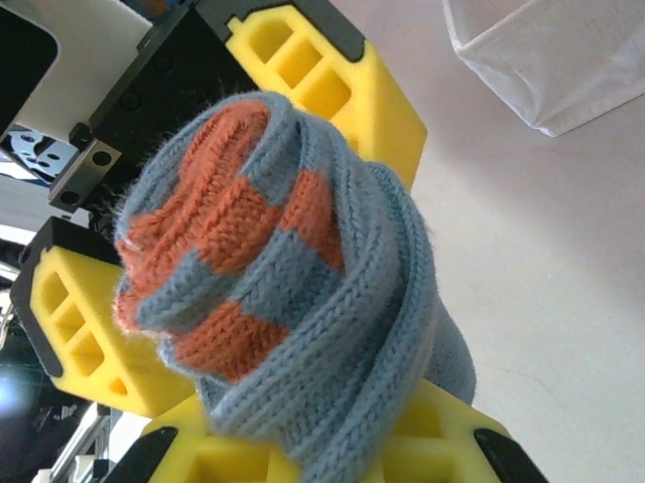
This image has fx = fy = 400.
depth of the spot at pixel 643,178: 22.2 cm
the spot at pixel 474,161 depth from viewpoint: 31.0 cm
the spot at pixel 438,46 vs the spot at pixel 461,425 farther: the spot at pixel 438,46
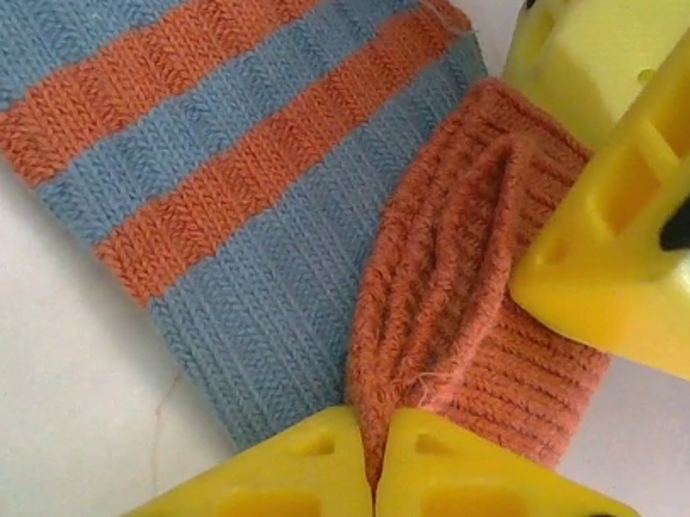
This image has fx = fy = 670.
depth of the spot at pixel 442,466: 7.6 cm
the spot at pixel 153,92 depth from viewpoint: 9.3 cm
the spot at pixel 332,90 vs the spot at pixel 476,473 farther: the spot at pixel 332,90
